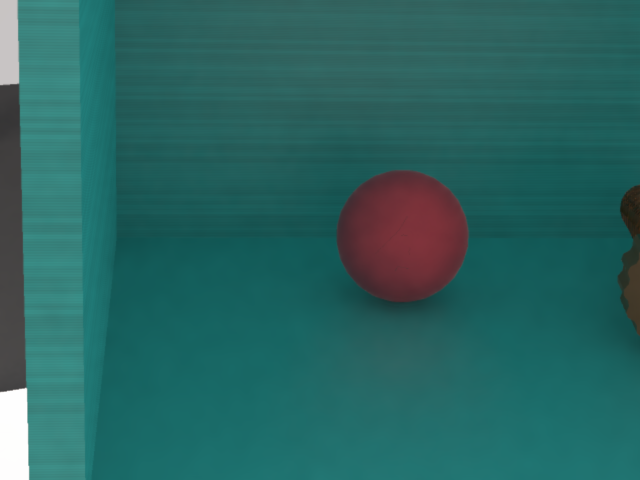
Operator: Give me the range from the camera to the ball near x=402, y=236.
Robot: 48 cm, roughly.
Operator: Let me know the depth of the spot at pixel x=391, y=289.
Robot: 49 cm, roughly.
Operator: The spot at pixel x=87, y=365 vs the spot at pixel x=383, y=28: is the first one farther from the camera? (yes/no)
Robot: No.
Operator: What's the z-distance of the spot at pixel x=167, y=433 from the camera?
Robot: Its depth is about 40 cm.
Operator: i need the depth for the spot at pixel x=215, y=252
Robot: I'd say 55 cm.
Operator: What's the z-distance of the spot at pixel x=521, y=424 from the camera?
Robot: Looks like 41 cm.
Operator: How much distance separates the camera from the spot at pixel x=328, y=21?
Robot: Around 55 cm.
